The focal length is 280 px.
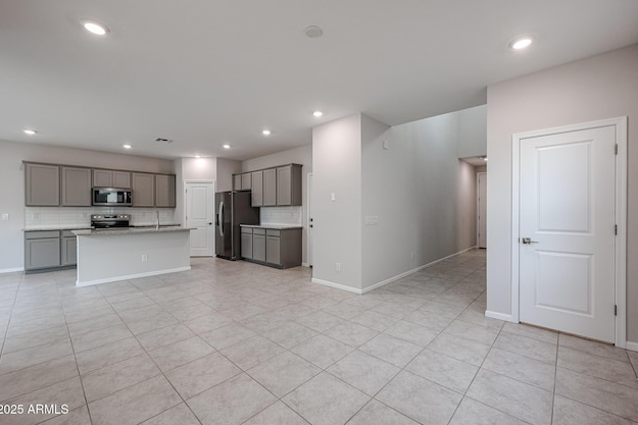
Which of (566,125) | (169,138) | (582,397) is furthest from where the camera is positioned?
(169,138)

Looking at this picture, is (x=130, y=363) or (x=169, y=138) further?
(x=169, y=138)

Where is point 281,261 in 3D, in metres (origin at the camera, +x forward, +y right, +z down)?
(6.03, -0.81, 1.06)

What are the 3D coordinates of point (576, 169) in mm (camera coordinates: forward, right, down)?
(2733, 2552, -426)

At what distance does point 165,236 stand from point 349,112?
433 centimetres

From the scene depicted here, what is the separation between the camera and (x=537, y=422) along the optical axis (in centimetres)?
165

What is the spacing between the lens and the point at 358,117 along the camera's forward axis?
420 cm

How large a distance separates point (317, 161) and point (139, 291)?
350 cm

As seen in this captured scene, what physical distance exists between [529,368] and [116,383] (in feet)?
10.4

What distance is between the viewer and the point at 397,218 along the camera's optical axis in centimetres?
497

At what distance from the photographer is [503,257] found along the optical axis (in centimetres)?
316

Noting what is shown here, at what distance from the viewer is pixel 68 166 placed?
620 cm

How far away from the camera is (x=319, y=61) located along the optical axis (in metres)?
2.76

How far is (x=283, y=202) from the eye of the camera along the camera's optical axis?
643 centimetres

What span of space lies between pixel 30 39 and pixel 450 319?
4875 mm

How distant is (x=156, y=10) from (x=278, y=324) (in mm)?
3005

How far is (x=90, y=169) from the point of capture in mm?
6462

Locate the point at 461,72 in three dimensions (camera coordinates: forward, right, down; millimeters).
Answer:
(2957, 1531, -1498)

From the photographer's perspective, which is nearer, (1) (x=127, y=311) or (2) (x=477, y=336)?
(2) (x=477, y=336)

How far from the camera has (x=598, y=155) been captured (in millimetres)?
2620

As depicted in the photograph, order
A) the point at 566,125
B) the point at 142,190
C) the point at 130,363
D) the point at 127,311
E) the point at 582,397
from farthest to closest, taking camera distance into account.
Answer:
the point at 142,190 → the point at 127,311 → the point at 566,125 → the point at 130,363 → the point at 582,397

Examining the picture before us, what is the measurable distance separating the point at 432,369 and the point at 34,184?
7.94m

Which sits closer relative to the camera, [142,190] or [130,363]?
[130,363]
